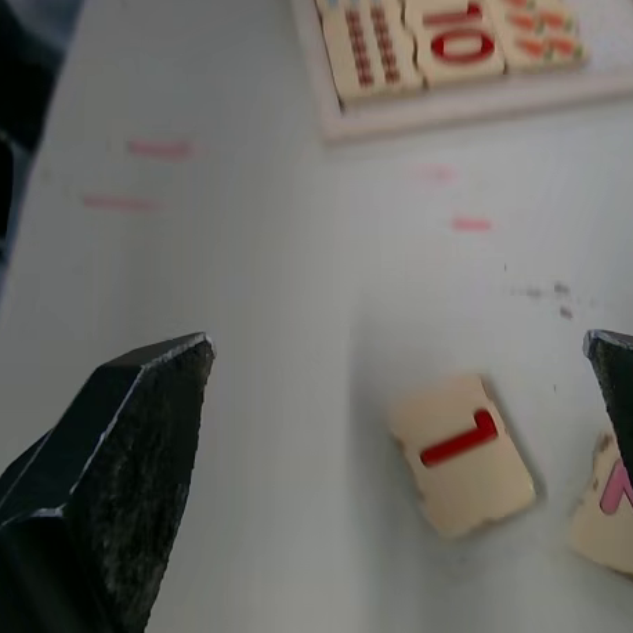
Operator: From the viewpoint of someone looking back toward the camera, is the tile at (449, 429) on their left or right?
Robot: left
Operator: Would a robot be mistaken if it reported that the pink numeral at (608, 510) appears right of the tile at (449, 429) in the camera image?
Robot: no
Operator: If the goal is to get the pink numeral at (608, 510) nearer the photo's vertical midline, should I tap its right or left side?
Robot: right
